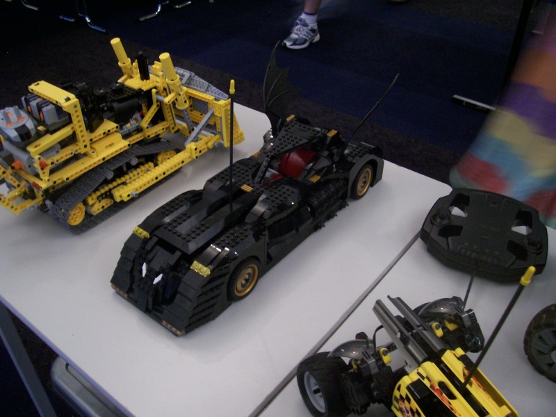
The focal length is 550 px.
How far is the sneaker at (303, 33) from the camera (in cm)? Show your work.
Opposite edges: (304, 19), (286, 48)
Physical size parallel to the image plane ≈ 20.4 cm
Size in pixels = √((304 - 286)² + (48 - 19)²) = 34 px
Distance from the camera = focal length · physical size / size in pixels = 550 · 20.4 / 34 = 330.0 cm
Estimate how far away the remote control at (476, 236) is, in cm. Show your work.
Opposite edges: (424, 220), (547, 256)
Physical size parallel to the image plane ≈ 18.0 cm
Size in pixels = √((547 - 424)² + (256 - 220)²) = 128 px
Distance from the camera = focal length · physical size / size in pixels = 550 · 18.0 / 128 = 77.3 cm
